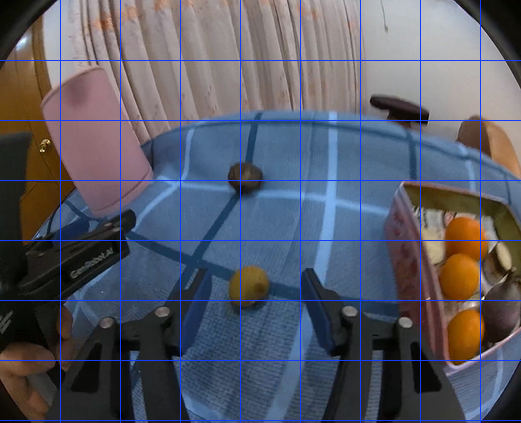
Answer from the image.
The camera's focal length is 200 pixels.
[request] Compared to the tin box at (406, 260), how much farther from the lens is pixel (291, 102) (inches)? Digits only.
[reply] 41.0
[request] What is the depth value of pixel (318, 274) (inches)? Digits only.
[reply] 5.5
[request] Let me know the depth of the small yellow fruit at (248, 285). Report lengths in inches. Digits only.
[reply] 4.8
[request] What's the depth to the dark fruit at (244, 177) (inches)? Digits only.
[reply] 8.4
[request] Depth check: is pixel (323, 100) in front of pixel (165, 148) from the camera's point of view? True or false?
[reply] false
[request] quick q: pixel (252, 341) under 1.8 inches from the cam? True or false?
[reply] false
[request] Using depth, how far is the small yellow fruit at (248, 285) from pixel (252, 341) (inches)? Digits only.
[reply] 1.5
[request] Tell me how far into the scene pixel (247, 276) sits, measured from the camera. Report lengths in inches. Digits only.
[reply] 4.9
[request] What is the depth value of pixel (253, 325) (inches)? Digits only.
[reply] 4.8
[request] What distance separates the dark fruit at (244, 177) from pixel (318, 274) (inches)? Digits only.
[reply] 5.0
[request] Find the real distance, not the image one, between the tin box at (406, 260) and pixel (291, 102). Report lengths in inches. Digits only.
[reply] 53.0
